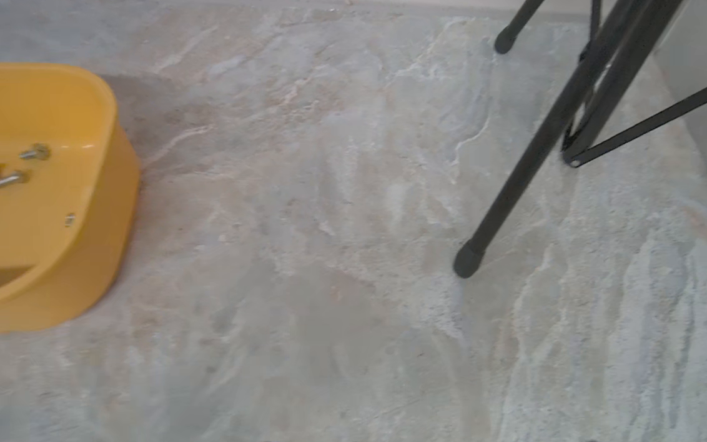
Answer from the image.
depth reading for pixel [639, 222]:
31.5 cm
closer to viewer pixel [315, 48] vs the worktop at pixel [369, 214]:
the worktop at pixel [369, 214]
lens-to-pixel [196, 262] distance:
32.5 cm
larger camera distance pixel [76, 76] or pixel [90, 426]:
pixel [76, 76]
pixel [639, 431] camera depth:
24.3 cm
